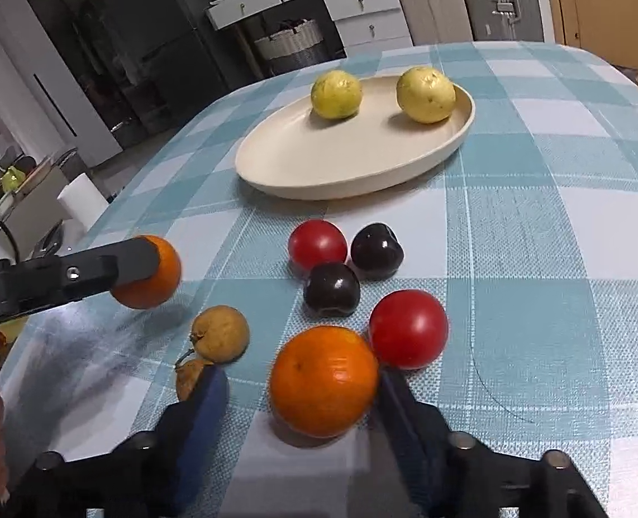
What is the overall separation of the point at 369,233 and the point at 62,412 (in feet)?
0.777

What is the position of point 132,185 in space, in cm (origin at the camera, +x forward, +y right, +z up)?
(43.3, -26.5, 11.1)

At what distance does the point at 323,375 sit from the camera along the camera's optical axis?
0.345 ft

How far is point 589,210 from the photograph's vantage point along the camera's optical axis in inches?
5.98

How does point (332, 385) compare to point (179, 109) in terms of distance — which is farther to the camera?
point (179, 109)

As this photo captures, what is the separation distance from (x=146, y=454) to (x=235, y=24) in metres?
2.066

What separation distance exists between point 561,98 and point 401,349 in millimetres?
312

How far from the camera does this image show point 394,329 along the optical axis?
116mm

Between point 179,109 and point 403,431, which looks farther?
point 179,109

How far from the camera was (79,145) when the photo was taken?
8.338 ft

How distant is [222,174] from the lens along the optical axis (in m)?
0.325

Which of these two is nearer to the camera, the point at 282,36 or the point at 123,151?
the point at 282,36

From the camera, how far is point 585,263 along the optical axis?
132mm

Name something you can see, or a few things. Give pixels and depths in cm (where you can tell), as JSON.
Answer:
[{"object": "brown fruit", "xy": [190, 378]}, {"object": "orange", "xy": [323, 379], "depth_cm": 10.4}]

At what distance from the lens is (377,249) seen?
157 millimetres

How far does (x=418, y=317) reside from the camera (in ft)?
0.378

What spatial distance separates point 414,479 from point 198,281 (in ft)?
0.604

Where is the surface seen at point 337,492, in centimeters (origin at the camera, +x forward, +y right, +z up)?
(10.4, 0.8, -8.4)
